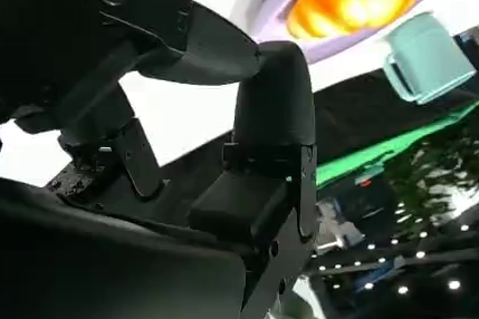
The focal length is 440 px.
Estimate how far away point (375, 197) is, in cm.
361.9
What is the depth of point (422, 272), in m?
5.285
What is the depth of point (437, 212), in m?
4.222
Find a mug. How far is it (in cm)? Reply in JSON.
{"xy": [432, 65], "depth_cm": 53.1}
